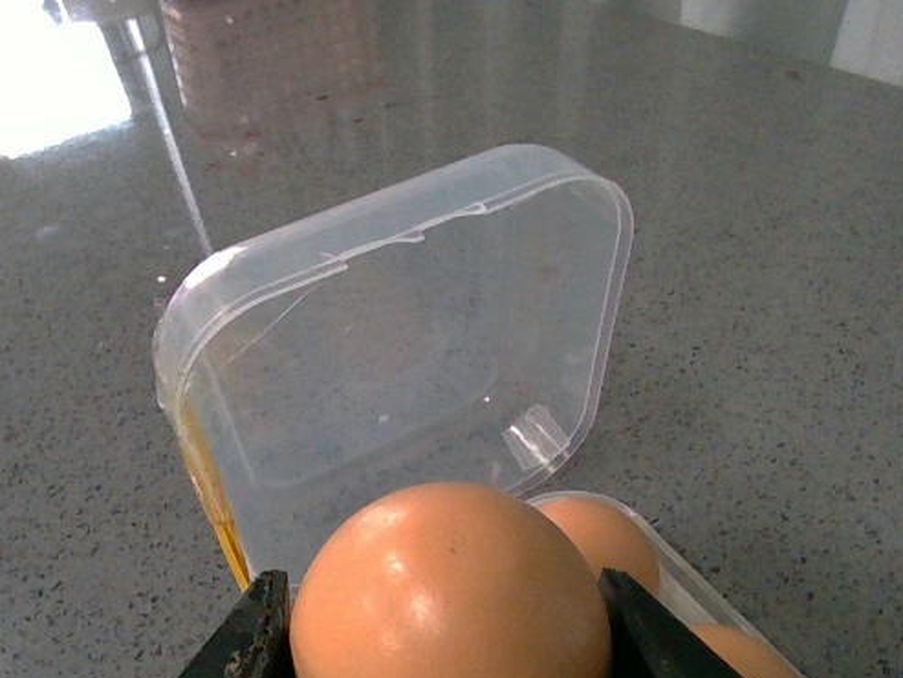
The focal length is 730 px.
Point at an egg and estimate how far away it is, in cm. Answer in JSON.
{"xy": [449, 631], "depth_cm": 8.1}
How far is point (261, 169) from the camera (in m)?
0.49
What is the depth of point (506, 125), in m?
0.48
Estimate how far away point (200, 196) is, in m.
0.47
